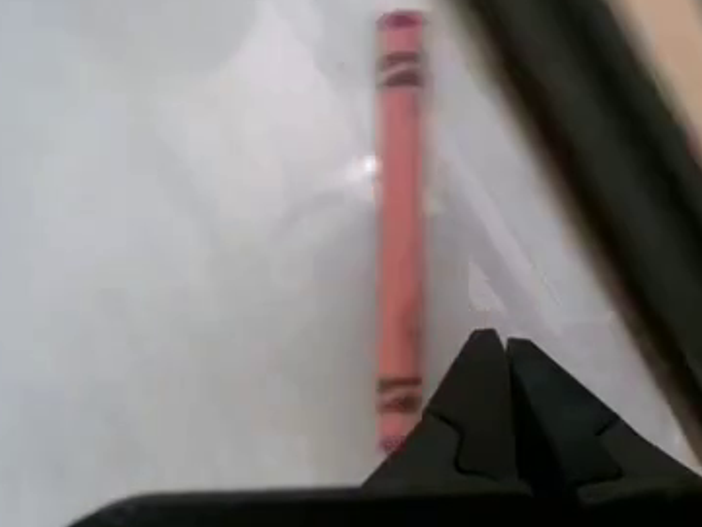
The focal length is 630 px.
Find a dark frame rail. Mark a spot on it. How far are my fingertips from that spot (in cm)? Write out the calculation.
Where the fingertips would meet: pixel (504, 364), depth ~ 10.9 cm
Dark frame rail: pixel (632, 199), depth ~ 12.0 cm
Ahead = object depth - fingertip depth = 12.0 - 10.9 = 1.1 cm
Right of the fingertips ~ 2.6 cm
Down from the fingertips ~ -3.0 cm
Total distance = sqrt(ahead**2 + right**2 + down**2) = sqrt(1.1**2 + 2.6**2 + (-3.0)**2) = 4.1 cm
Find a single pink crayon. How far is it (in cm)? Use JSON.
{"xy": [395, 216], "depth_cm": 12.5}
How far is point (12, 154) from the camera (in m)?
0.13
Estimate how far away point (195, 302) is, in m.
0.12
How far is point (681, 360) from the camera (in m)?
0.12
